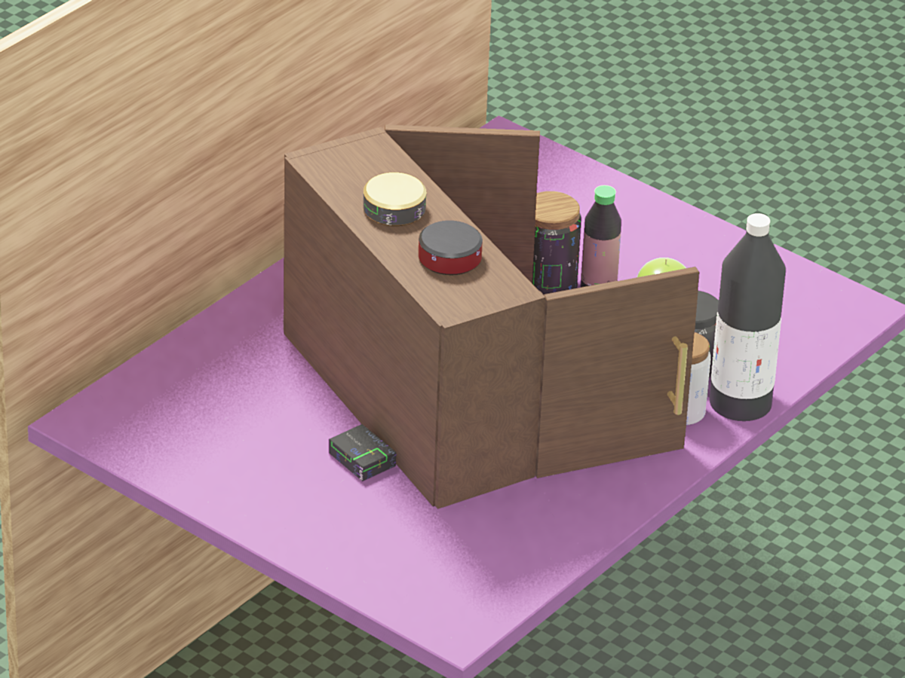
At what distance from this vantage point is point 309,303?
5250mm

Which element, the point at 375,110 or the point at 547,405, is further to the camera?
the point at 375,110

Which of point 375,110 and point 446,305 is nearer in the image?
point 446,305

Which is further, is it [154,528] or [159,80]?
[154,528]

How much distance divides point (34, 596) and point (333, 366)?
0.579m

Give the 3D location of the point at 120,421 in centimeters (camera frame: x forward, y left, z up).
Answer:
(519.1, 45.9, -11.4)

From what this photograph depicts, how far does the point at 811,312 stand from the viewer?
5449 mm

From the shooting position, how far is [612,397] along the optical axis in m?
5.077

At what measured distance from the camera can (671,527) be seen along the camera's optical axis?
607.4 cm

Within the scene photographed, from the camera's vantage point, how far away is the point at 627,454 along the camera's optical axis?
16.890 feet

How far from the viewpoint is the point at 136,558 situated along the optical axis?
5592 millimetres

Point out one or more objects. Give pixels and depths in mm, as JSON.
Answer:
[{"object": "jar", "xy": [556, 242], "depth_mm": 5375}]

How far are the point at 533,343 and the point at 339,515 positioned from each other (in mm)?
352

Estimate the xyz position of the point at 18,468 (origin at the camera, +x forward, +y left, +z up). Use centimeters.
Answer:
(525.7, 60.7, -18.1)

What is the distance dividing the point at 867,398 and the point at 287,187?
152.1 cm

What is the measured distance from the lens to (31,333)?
202.84 inches

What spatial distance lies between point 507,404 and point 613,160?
77.26 inches

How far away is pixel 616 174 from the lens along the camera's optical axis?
572.0 centimetres
